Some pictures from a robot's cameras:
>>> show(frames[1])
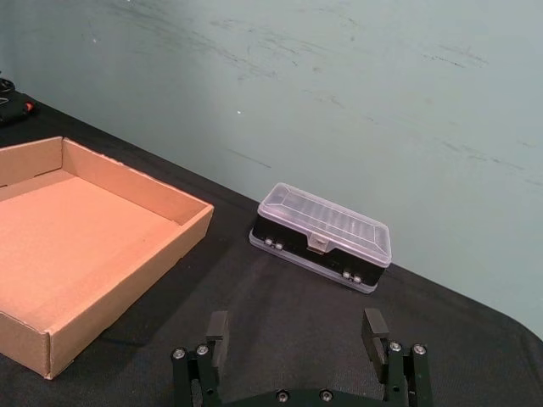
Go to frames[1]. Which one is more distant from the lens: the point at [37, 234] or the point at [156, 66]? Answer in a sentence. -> Of the pair the point at [37, 234] and the point at [156, 66], the one farther out is the point at [156, 66].
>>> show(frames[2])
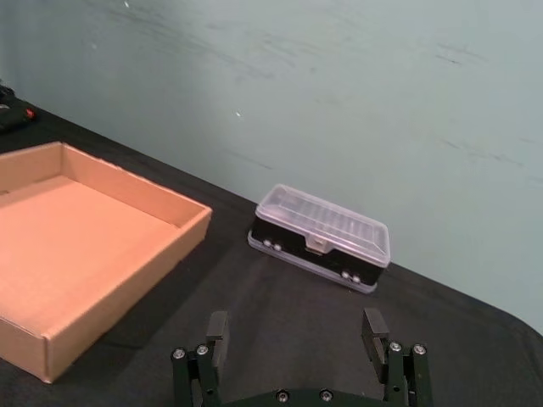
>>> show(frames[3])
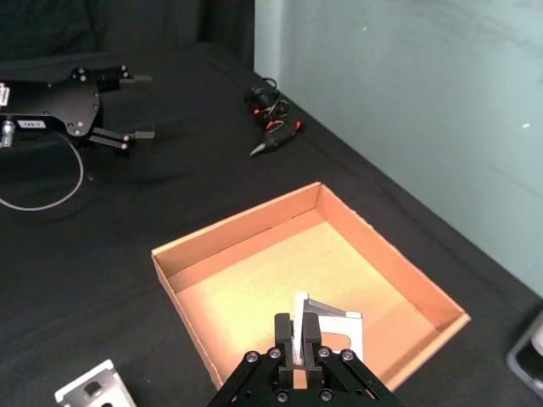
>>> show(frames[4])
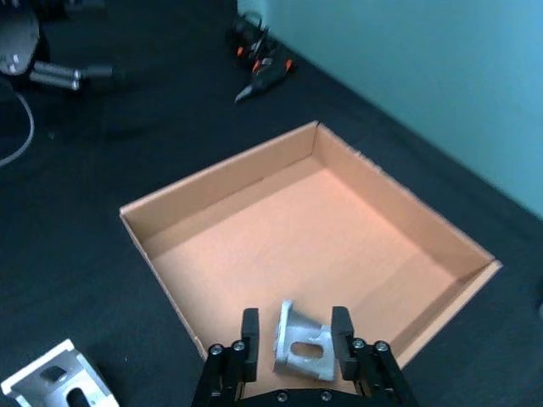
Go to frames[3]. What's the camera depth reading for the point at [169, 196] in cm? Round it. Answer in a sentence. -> The estimated depth of the point at [169, 196] from the camera is 40cm.
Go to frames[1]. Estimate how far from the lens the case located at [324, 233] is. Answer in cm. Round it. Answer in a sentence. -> The estimated depth of the case located at [324, 233] from the camera is 37cm.
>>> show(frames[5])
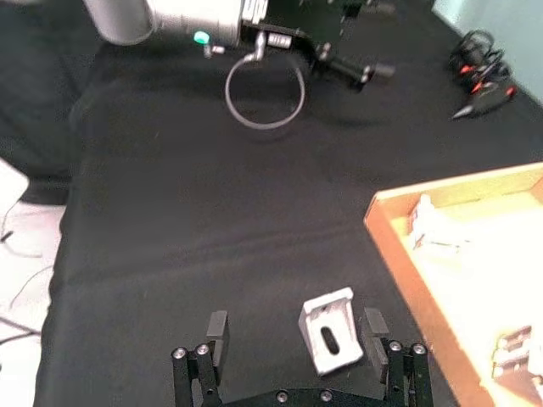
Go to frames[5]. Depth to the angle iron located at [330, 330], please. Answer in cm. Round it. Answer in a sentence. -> The angle iron located at [330, 330] lies at roughly 25cm from the camera.
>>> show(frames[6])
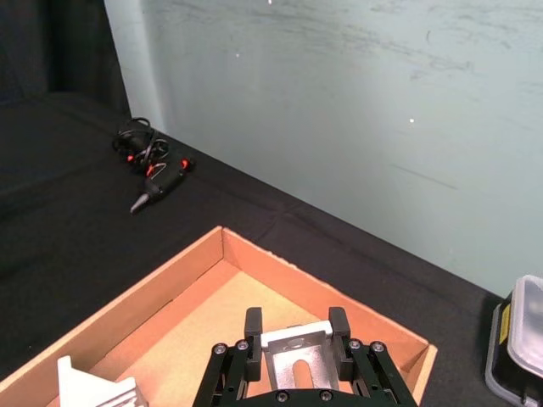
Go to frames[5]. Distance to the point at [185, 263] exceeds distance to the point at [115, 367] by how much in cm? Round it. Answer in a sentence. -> From the viewpoint, the point at [185, 263] is farther than the point at [115, 367] by approximately 5cm.
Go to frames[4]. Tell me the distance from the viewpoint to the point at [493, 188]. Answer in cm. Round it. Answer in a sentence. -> Seen from the camera, the point at [493, 188] lies at a depth of 35cm.
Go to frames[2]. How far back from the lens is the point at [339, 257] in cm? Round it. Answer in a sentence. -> The distance from the camera to the point at [339, 257] comes out to 37cm.
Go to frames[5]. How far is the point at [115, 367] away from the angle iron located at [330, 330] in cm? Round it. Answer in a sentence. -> In the real scene, the point at [115, 367] and the angle iron located at [330, 330] are separated by 15cm, point to point.
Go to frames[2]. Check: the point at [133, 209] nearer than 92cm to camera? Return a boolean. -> True
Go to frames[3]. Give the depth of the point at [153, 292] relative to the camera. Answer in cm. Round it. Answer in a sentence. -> From where the picture was taken, the point at [153, 292] is about 31cm away.
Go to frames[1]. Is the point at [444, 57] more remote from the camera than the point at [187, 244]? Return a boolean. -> True
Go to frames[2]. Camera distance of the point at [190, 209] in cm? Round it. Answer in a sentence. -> Relative to the camera, the point at [190, 209] sits at a depth of 37cm.
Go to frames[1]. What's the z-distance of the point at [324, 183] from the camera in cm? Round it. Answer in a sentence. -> The point at [324, 183] sits 72cm from the camera.
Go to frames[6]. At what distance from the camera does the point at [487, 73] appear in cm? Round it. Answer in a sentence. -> Along the camera's viewing axis, the point at [487, 73] is 46cm out.
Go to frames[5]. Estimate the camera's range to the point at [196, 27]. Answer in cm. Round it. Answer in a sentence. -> The camera sees the point at [196, 27] at a depth of 30cm.
